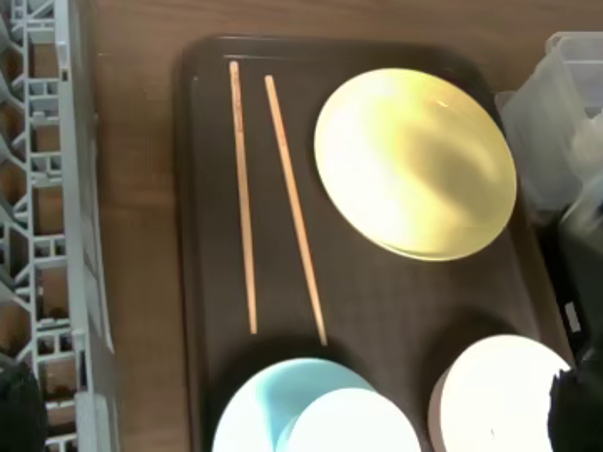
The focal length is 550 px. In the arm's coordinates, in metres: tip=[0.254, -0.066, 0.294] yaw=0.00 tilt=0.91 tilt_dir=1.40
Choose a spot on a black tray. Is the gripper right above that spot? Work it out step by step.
Black tray: at (410, 309)
Going straight down, the gripper lands at: (189, 443)
Error right in the picture ≈ 0.163 m
Error up in the picture ≈ 0.101 m
Picture right, in the arm's axes = (cos(yaw), sin(yaw)) = (cos(0.00), sin(0.00)) = (1.000, 0.000)
Picture up, in the arm's axes = (-sin(yaw), cos(yaw)) = (0.000, 1.000)
Move = error right × picture right + error up × picture up = 0.163 × (1.000, 0.000) + 0.101 × (0.000, 1.000) = (0.163, 0.101) m
New position = tip + move = (0.254, -0.066) + (0.163, 0.101) = (0.417, 0.035) m
Length of the move = √(0.163² + 0.101²) = 0.192 m
Lined up (within 0.02 m)? 0.192 ≥ 0.02, so no
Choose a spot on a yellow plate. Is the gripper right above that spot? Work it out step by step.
Yellow plate: at (413, 155)
Going straight down, the gripper lands at: (189, 443)
Error right in the picture ≈ 0.175 m
Error up in the picture ≈ 0.241 m
Picture right, in the arm's axes = (cos(yaw), sin(yaw)) = (cos(0.00), sin(0.00)) = (1.000, 0.000)
Picture up, in the arm's axes = (-sin(yaw), cos(yaw)) = (0.000, 1.000)
Move = error right × picture right + error up × picture up = 0.175 × (1.000, 0.000) + 0.241 × (0.000, 1.000) = (0.175, 0.241) m
New position = tip + move = (0.254, -0.066) + (0.175, 0.241) = (0.429, 0.175) m
Length of the move = √(0.175² + 0.241²) = 0.298 m
Lined up (within 0.02 m)? 0.298 ≥ 0.02, so no
